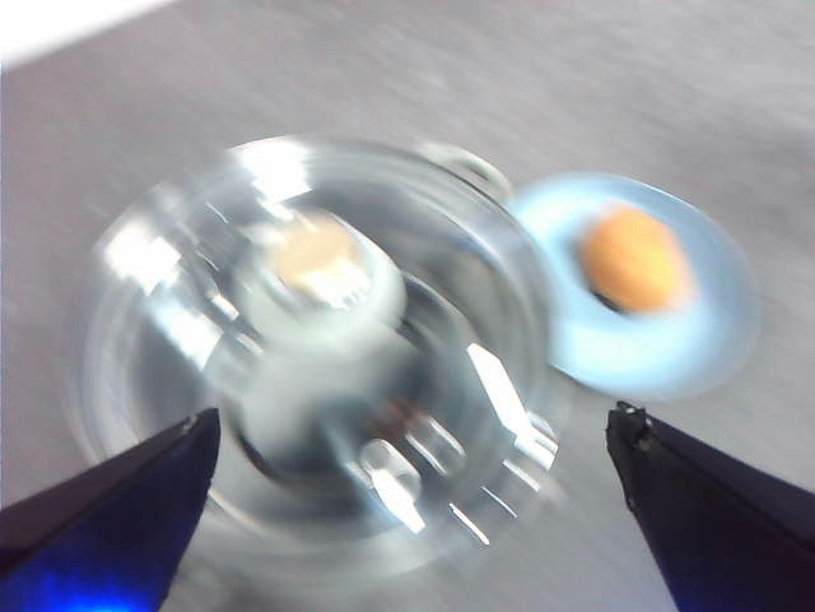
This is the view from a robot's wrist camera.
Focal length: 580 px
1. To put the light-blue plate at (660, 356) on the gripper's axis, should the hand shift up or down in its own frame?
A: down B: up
A
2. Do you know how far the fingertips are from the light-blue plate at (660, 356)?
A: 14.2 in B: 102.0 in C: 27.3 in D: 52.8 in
A
